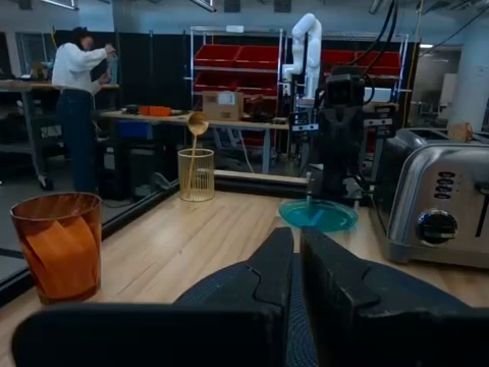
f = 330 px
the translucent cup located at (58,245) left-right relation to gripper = left
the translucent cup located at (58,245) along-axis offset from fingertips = 21.2 centimetres
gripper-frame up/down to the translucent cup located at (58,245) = down 12.4 centimetres
